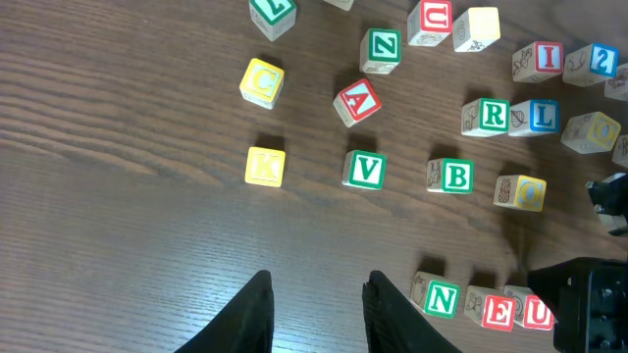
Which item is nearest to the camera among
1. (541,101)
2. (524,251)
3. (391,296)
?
(391,296)

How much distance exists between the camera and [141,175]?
0.918ft

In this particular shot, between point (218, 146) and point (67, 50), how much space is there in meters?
0.15

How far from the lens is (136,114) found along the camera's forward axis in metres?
0.28

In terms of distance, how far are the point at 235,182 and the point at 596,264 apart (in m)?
0.28

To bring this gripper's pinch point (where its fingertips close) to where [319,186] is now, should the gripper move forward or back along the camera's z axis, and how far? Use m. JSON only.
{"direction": "forward", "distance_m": 0.204}

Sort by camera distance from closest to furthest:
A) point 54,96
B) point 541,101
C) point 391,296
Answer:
point 391,296
point 54,96
point 541,101

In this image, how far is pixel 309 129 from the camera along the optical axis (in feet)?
0.98

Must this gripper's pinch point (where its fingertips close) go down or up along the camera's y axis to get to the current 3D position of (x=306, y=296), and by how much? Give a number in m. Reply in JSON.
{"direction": "down", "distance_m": 0.077}

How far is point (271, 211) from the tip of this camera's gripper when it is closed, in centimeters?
20.2

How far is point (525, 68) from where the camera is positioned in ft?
1.02

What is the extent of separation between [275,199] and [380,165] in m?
0.10

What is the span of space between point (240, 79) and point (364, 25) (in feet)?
0.43

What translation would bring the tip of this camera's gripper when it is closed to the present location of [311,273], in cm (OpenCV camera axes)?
(-0.4, 5.6, 20.1)

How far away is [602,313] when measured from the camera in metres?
0.20

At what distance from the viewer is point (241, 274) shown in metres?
0.29

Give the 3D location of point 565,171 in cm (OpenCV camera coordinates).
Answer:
(26.3, -0.6, 33.3)

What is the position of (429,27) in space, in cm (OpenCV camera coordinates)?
(10.2, -13.4, 28.6)

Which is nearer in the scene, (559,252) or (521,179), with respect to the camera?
(521,179)

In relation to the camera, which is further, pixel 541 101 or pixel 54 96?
pixel 541 101

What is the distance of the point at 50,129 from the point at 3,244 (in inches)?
4.05

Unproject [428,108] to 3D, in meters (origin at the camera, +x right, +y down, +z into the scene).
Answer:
(0.111, -0.068, 0.315)

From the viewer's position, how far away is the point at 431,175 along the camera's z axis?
30.3cm

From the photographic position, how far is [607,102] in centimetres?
34.1

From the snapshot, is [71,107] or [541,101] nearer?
[71,107]

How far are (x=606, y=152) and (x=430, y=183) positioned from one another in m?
0.21

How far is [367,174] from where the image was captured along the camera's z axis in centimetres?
27.5
